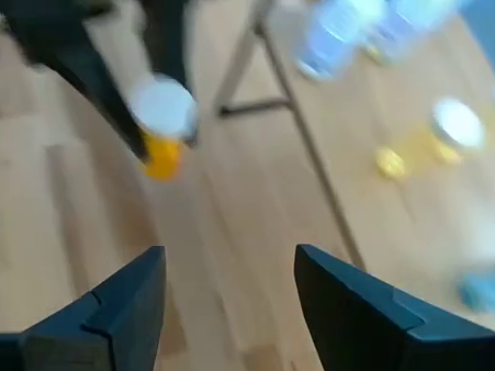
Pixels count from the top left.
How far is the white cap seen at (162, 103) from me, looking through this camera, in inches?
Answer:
The camera's distance to the white cap seen at (162, 103) comes out to 5.9 inches.
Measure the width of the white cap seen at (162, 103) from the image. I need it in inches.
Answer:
Width-wise, the white cap seen at (162, 103) comes in at 1.2 inches.
